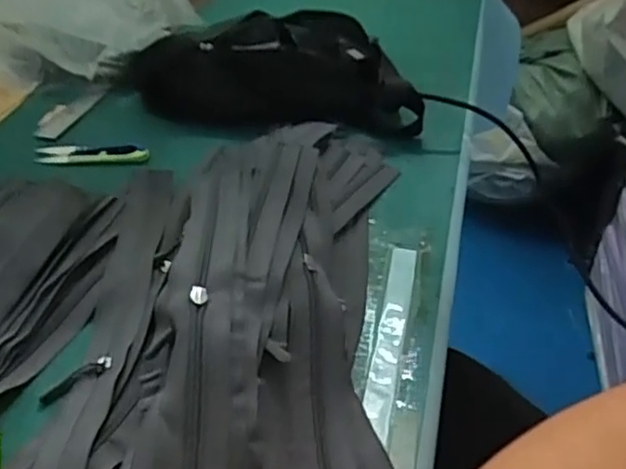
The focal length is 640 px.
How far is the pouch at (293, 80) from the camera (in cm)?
71.3
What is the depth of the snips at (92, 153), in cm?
66.0
